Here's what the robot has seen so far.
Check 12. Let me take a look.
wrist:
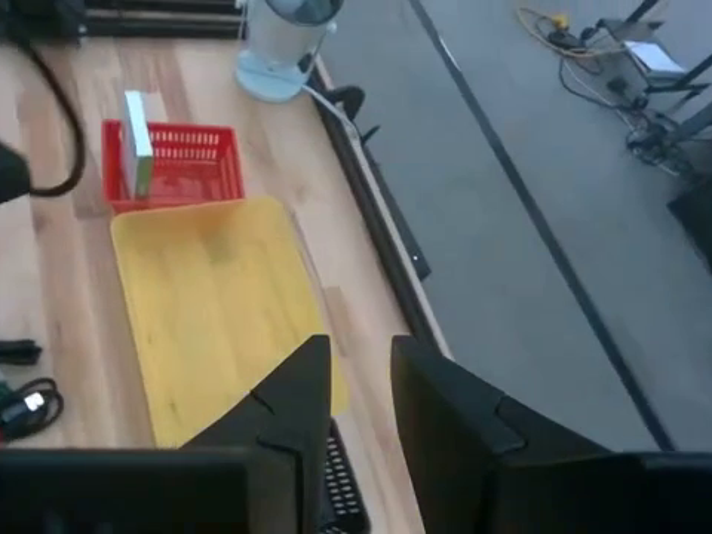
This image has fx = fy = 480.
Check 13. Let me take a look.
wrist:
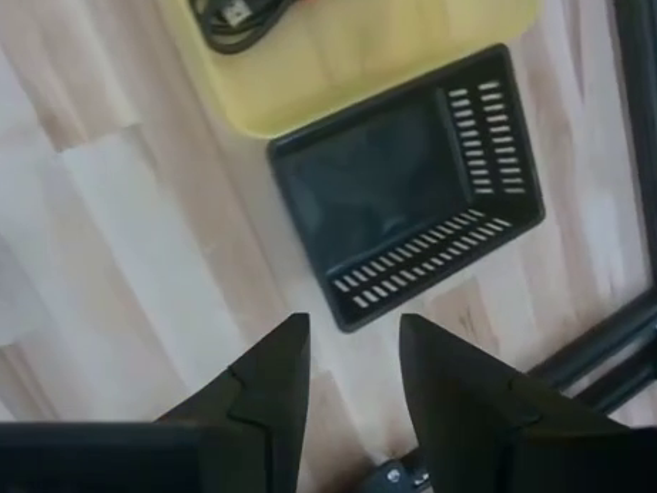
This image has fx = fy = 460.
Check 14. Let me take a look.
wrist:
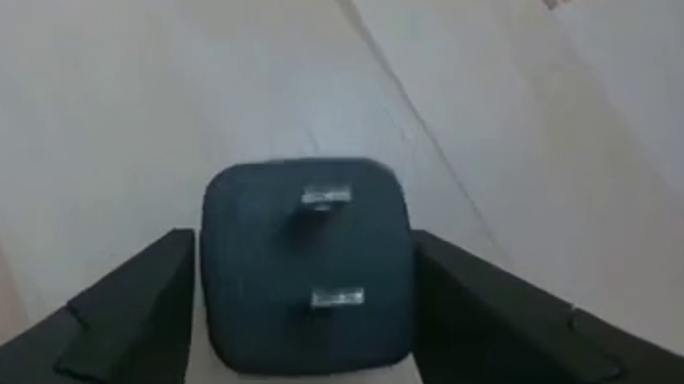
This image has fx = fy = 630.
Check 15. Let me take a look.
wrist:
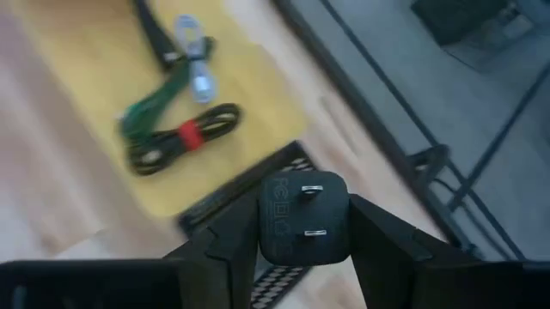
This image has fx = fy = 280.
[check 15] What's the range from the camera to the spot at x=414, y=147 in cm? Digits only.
177.5
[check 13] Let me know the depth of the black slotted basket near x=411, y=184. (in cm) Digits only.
31.6
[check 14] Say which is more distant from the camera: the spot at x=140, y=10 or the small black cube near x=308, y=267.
spot at x=140, y=10
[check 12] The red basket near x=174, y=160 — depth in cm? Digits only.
59.2
